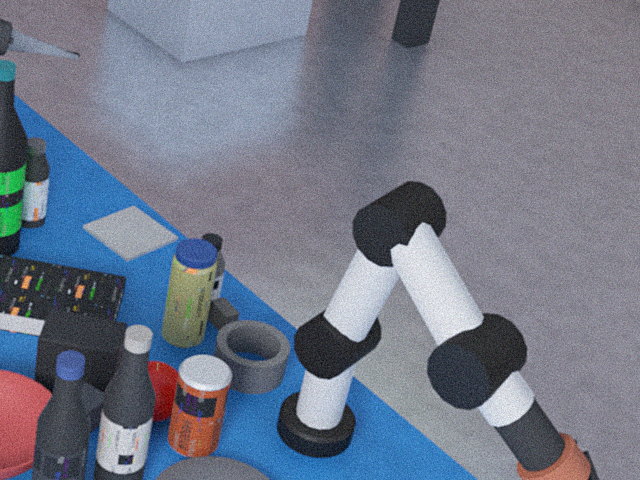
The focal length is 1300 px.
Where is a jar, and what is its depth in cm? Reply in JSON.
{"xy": [189, 293], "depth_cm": 177.1}
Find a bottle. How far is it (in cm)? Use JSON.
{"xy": [127, 412], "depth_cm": 150.0}
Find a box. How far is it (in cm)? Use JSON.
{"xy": [82, 339], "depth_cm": 166.4}
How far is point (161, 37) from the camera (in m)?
4.205
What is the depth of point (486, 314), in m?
1.436
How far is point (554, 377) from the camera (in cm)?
317.1
